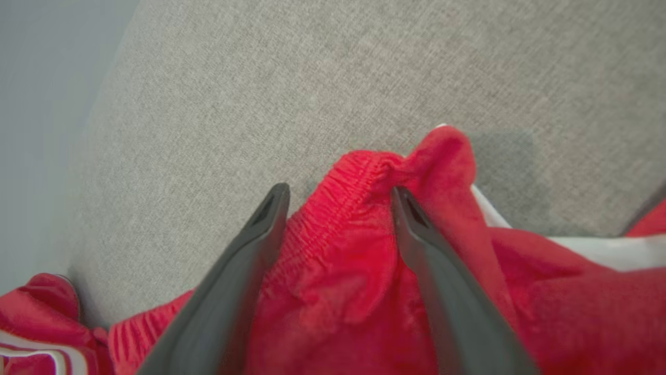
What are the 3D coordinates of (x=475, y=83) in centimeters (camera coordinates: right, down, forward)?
(5.4, -3.6, 9.4)

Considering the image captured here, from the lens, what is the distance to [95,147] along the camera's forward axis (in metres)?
0.192

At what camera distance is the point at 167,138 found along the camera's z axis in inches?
6.11

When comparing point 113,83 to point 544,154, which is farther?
point 113,83

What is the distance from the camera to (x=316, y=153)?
11.7 centimetres

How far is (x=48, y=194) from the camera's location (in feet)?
0.757

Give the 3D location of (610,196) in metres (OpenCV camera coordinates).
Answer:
(0.095, 0.006, 0.082)

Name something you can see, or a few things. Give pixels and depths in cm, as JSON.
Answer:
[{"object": "red elastic waistband", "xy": [359, 172], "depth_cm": 9.1}]

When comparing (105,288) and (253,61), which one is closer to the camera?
(253,61)

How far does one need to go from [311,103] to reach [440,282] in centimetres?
8.9

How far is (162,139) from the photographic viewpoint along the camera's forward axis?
0.158 meters

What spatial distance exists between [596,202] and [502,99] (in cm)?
4.8

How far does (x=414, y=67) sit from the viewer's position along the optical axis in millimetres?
101

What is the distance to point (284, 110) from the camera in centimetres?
12.3

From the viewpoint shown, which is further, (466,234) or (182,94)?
(182,94)

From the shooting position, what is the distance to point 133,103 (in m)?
0.171

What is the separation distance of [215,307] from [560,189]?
0.114 meters

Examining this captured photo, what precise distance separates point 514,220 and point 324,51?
104 millimetres
